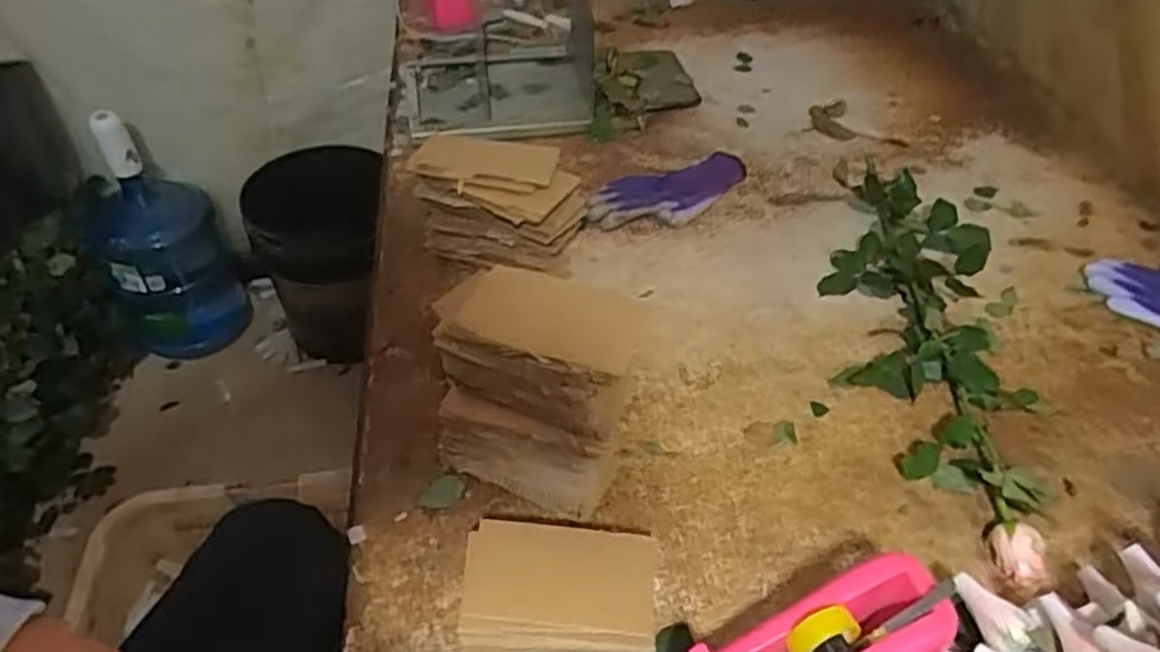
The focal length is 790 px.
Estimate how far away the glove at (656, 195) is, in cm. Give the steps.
Edge pixels: (586, 218), (746, 173)
True size ≈ 20.8 cm
Size in the image = √((746 − 586)² + (218 − 173)²) = 166 px
Depth = focal length × true size ÷ size in the image = 790 × 20.8 ÷ 166 = 99.0 cm
